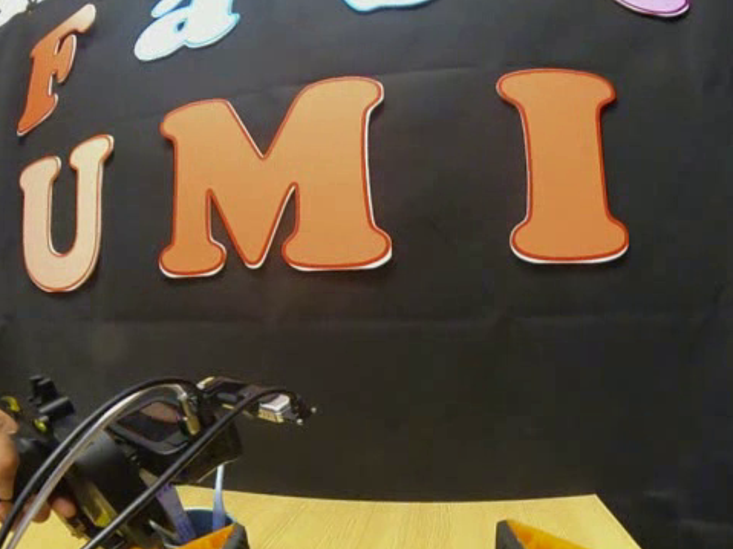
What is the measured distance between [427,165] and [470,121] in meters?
0.094

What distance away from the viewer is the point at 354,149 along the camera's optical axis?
0.655m

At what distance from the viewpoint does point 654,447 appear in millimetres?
552

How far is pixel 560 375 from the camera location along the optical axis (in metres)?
0.591

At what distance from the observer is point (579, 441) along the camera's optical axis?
0.584 metres

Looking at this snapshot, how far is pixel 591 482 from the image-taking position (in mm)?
577

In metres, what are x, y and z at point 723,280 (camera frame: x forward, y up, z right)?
(0.526, 0.006, 0.480)

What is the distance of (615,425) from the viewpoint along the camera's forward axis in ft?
1.870

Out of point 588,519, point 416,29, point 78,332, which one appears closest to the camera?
point 588,519

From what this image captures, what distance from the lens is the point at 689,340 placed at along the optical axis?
0.541 m

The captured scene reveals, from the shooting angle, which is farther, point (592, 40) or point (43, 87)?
point (43, 87)

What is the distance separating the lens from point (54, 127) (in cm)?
82.0

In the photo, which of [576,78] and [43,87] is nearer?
[576,78]

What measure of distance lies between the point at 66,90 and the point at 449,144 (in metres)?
0.810

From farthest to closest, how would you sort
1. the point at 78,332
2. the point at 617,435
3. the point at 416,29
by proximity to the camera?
the point at 78,332 > the point at 416,29 > the point at 617,435

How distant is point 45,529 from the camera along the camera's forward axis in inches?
18.06

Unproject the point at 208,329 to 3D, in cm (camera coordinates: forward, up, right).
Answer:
(71.1, -9.2, -24.1)

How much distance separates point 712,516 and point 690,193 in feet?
1.803

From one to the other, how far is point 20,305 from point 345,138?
0.762m

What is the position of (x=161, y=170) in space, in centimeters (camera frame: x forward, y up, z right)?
(73.3, 20.1, -33.4)

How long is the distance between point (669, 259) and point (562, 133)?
235 mm

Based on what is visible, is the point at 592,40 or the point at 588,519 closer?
the point at 588,519

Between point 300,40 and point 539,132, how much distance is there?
0.406m
